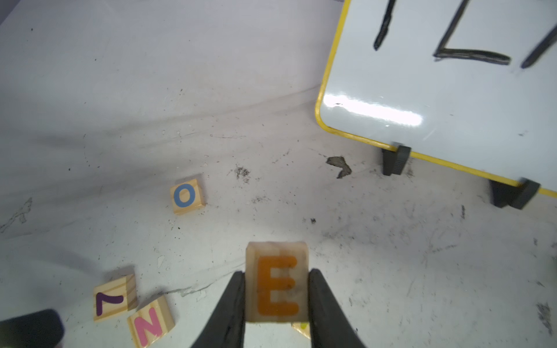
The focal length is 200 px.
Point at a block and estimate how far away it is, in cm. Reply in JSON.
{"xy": [277, 265], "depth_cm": 8.8}
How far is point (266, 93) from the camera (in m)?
0.27
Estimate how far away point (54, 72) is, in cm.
27.1
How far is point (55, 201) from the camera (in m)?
0.22
